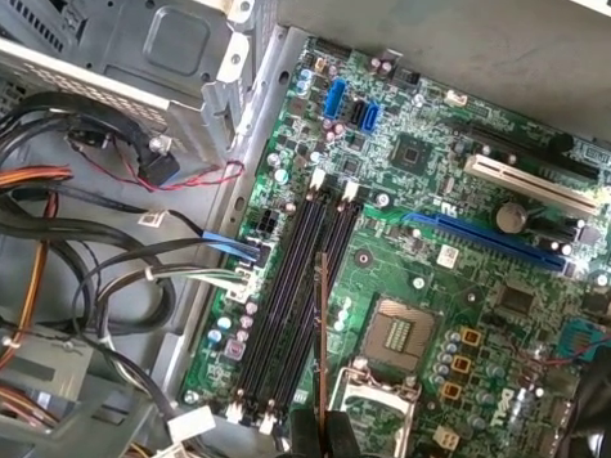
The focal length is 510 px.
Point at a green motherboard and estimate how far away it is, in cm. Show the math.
Pixel: (481, 220)
Edge pixels: (245, 215), (589, 337)
Span in pixels = sqrt((589 - 245)^2 + (337 - 215)^2) = 365 px
Real span: about 22.8 cm
Distance from the camera = focal length * real span / span in pixels = 510 * 22.8 / 365 = 31.9 cm
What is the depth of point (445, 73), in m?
0.31
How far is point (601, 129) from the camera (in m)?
0.31
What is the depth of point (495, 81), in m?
0.30
